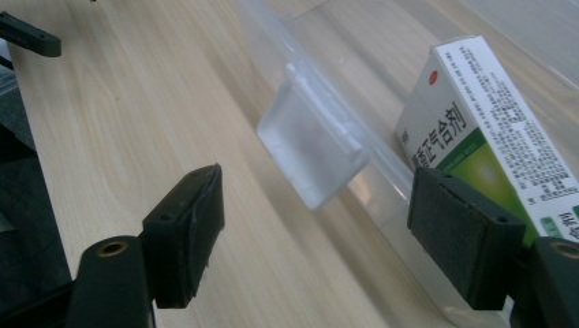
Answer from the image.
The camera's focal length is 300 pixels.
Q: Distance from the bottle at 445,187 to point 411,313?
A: I can't answer that: there isn't a bottle in the photo.
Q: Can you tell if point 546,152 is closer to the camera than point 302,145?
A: Yes
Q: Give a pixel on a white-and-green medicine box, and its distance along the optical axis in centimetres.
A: 488,129, 13.8 cm
